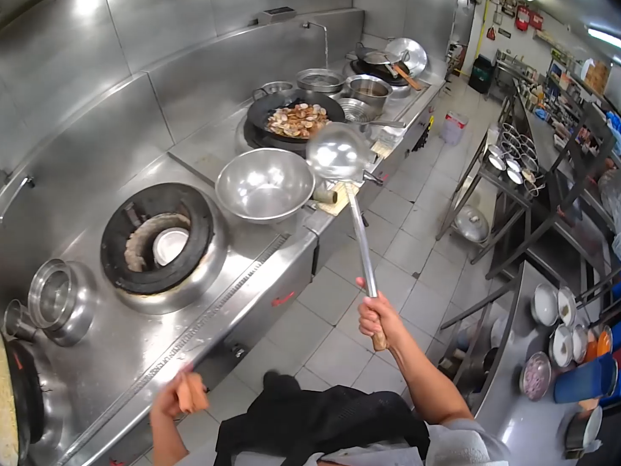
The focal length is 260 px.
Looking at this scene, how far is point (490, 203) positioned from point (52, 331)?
3.173m

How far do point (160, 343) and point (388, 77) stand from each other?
7.190ft

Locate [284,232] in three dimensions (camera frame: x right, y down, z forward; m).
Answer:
(-0.100, -0.004, 1.008)

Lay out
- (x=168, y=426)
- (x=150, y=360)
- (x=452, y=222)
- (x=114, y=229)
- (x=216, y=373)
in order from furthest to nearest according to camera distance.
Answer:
(x=452, y=222)
(x=216, y=373)
(x=114, y=229)
(x=150, y=360)
(x=168, y=426)

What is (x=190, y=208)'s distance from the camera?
87.7cm

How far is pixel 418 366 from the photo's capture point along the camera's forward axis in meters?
0.435

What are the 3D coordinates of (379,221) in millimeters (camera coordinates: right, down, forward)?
(518, -87, 1923)

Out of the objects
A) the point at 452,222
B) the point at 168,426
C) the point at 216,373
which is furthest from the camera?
the point at 452,222

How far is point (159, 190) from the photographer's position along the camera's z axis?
0.960m

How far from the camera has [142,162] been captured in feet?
3.776

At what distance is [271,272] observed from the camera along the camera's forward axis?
0.875 metres

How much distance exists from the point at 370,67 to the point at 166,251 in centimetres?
192.1

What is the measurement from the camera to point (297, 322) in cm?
145.2

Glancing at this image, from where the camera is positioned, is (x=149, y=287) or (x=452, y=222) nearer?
(x=149, y=287)

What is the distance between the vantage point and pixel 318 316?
152.9cm

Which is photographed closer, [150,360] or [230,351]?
[150,360]

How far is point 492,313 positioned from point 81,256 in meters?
2.046

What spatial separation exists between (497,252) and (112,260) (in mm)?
2559

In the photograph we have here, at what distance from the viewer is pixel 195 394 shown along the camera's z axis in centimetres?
47.1

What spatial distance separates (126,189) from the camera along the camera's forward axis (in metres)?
1.138

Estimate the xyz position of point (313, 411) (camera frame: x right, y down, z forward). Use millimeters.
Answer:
(10, 228, 276)

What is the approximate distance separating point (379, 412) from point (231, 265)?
744 mm

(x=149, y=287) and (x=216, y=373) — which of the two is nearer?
(x=149, y=287)
